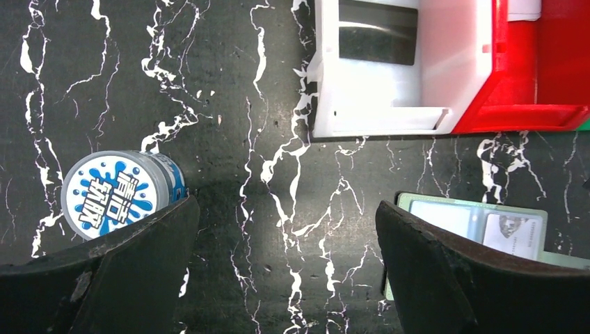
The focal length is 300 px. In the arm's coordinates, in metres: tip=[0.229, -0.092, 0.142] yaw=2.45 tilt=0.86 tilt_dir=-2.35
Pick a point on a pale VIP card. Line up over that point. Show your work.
Pale VIP card: at (513, 229)
Where the gripper would land: (272, 185)
Error right in the picture ≈ 0.235 m
Error up in the picture ≈ -0.044 m
Picture right, in the arm's axes = (cos(yaw), sin(yaw)) = (cos(2.45), sin(2.45)) = (-0.770, 0.638)
Picture up, in the arm's axes = (-sin(yaw), cos(yaw)) = (-0.638, -0.770)
Move = error right × picture right + error up × picture up = 0.235 × (-0.770, 0.638) + (-0.044) × (-0.638, -0.770) = (-0.153, 0.184) m
Target = tip + move = (0.229, -0.092) + (-0.153, 0.184) = (0.076, 0.092) m
Distance to move = √((-0.153)² + 0.184²) = 0.239 m
Lined up to begin with (within 0.02 m)? 0.239 ≥ 0.02, so no
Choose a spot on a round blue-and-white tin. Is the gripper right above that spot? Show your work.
Round blue-and-white tin: at (122, 184)
Where the gripper would land: (272, 185)
Error right in the picture ≈ -0.103 m
Error up in the picture ≈ 0.007 m
Picture right, in the arm's axes = (cos(yaw), sin(yaw)) = (cos(2.45), sin(2.45)) = (-0.770, 0.638)
Picture up, in the arm's axes = (-sin(yaw), cos(yaw)) = (-0.638, -0.770)
Move = error right × picture right + error up × picture up = -0.103 × (-0.770, 0.638) + 0.007 × (-0.638, -0.770) = (0.075, -0.071) m
Target = tip + move = (0.229, -0.092) + (0.075, -0.071) = (0.304, -0.163) m
Distance to move = √(0.075² + (-0.071)²) = 0.103 m
Lined up (within 0.02 m)? 0.103 ≥ 0.02, so no
